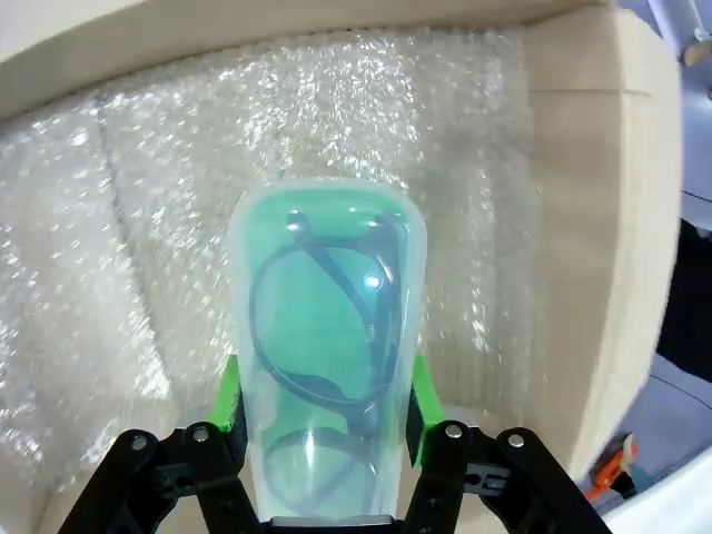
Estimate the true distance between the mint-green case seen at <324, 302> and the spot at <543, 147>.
13.8 cm
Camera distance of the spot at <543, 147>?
17.8 cm
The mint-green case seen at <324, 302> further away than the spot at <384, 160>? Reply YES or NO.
NO
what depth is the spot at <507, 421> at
25.5 cm
